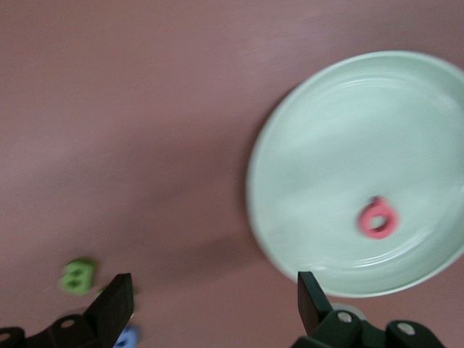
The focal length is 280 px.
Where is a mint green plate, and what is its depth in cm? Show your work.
Pixel: (371, 128)
Edges: (355, 56), (355, 296)
Size in pixels = 296 − 56 = 240 px
Physical size ≈ 19.6 cm
Distance = focal length × physical size / size in pixels = 280 × 19.6 / 240 = 22.9 cm
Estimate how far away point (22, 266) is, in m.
0.258
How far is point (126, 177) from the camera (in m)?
0.239
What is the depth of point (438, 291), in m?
0.274
